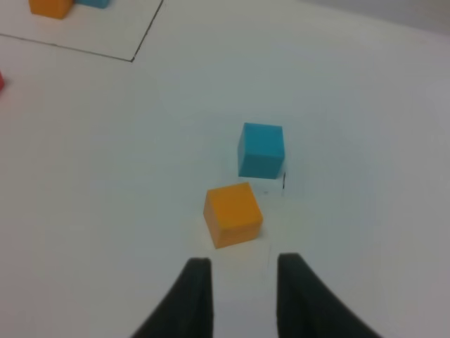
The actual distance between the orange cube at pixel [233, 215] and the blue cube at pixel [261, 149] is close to 8.2 centimeters.
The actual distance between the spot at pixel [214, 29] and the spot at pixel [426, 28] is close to 33.8 centimeters.
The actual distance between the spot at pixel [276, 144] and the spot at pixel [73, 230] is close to 20.8 centimeters.
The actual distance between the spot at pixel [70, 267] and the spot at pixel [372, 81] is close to 44.1 centimeters.
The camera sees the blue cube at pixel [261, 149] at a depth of 41.5 centimeters.
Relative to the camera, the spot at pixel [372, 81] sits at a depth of 57.4 centimeters.
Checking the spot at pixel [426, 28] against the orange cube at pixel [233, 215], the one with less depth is the orange cube at pixel [233, 215].
